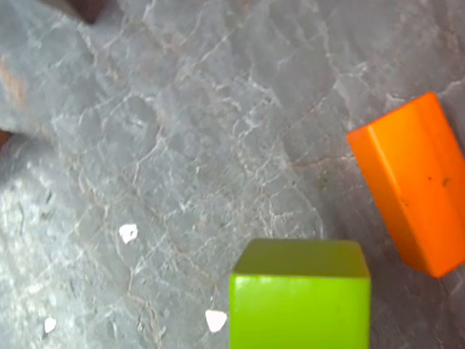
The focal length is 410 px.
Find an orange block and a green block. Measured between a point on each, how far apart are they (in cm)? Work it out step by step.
Orange block: at (421, 184), depth ≈ 15.0 cm
Green block: at (300, 317), depth ≈ 8.4 cm
Offset in the image plane ≈ 5.2 cm
Depth offset = 15.0 - 8.4 = 6.6 cm
Total distance = √(offset in the image plane² + depth offset²) = √(5.2² + 6.6²) = 8.4 cm
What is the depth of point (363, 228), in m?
0.178
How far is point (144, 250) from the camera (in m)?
0.164
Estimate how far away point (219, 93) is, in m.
0.170
